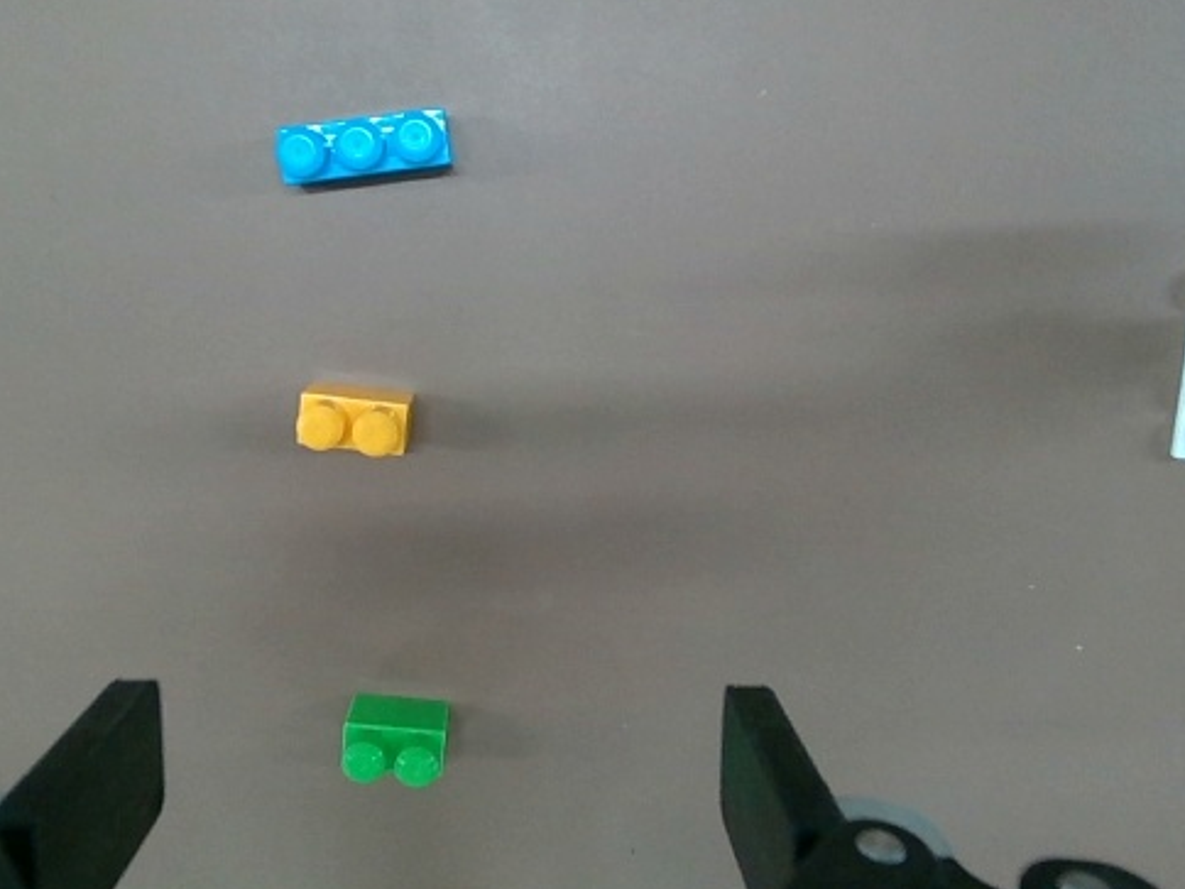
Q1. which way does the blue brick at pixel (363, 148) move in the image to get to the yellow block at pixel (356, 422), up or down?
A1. down

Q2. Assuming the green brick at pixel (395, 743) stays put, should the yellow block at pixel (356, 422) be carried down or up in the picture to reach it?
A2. down

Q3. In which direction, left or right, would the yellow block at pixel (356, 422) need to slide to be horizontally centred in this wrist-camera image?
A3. right

